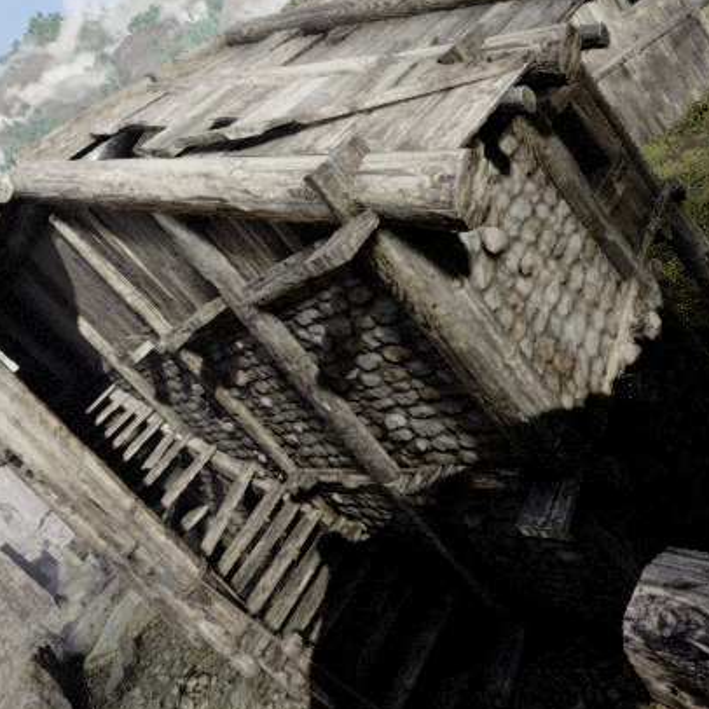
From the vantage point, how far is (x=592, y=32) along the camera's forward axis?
5.44m

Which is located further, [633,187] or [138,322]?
[138,322]

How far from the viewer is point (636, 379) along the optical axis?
5492 mm

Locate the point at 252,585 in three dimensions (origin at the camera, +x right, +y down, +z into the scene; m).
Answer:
(-2.35, 5.18, 13.03)

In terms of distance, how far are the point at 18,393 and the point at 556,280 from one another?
655 centimetres

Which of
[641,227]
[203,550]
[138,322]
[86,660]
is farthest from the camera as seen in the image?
[86,660]

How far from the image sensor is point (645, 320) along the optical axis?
608cm

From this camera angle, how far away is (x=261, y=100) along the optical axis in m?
6.78

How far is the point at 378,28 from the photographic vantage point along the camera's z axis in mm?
7651

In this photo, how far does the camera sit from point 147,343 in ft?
28.2

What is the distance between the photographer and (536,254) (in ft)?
18.5

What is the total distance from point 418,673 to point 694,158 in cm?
1387

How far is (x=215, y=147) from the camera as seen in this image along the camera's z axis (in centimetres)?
579

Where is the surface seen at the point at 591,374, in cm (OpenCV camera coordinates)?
(229, 16, 560)

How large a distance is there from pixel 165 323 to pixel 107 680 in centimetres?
1088

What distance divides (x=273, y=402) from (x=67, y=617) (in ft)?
98.8

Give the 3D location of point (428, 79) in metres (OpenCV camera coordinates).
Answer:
(0.72, -2.71, 5.31)

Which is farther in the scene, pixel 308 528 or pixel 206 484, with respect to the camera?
pixel 206 484

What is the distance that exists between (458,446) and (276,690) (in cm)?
677

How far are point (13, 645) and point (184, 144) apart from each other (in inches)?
1447

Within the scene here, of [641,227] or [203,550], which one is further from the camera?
[203,550]

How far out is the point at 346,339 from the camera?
5802 mm

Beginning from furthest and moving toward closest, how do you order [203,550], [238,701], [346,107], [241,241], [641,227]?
[238,701] > [203,550] > [641,227] > [241,241] > [346,107]
